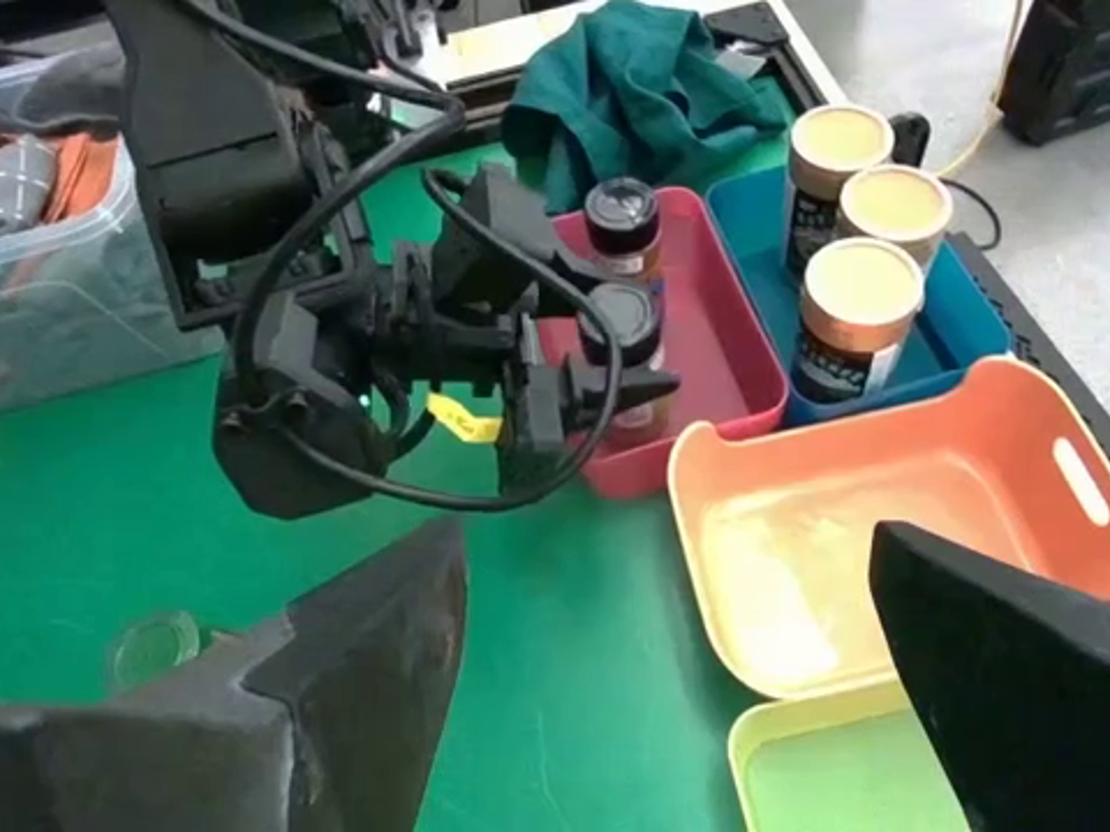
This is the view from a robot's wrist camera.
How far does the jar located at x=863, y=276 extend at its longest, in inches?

3.5 inches

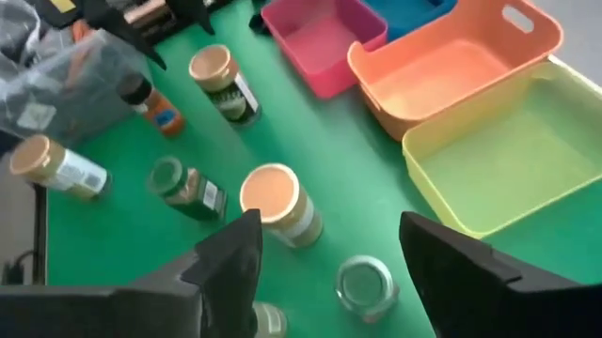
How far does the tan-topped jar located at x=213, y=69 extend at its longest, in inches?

4.6 inches

